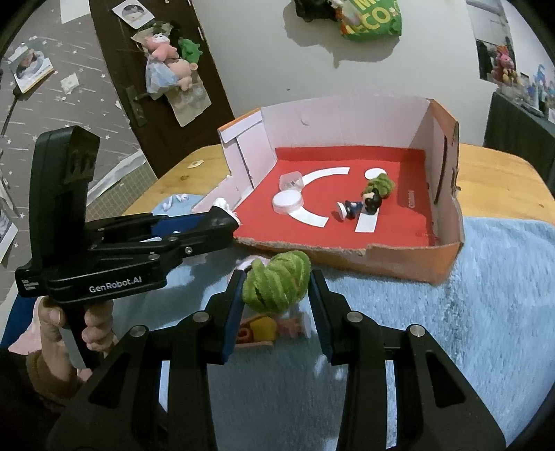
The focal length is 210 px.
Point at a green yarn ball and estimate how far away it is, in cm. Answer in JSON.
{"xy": [278, 285], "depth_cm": 10.0}
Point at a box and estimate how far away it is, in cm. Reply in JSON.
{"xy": [340, 136], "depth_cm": 30.7}
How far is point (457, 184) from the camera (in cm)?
15.4
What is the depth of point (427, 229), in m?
0.179
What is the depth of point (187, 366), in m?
0.052
